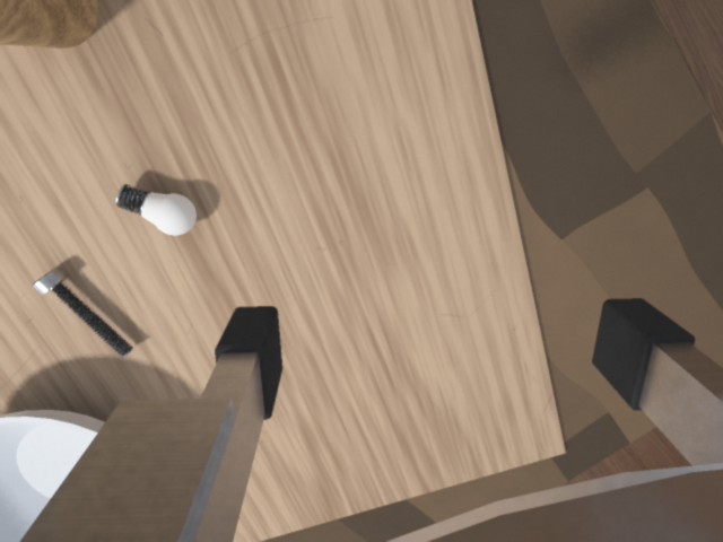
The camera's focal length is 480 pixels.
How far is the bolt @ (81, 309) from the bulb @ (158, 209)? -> 0.073 metres
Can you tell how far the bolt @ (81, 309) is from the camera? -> 0.240 metres
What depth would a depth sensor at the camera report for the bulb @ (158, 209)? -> 0.215 metres
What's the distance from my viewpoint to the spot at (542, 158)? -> 0.236 metres
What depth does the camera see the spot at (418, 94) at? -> 0.218 metres
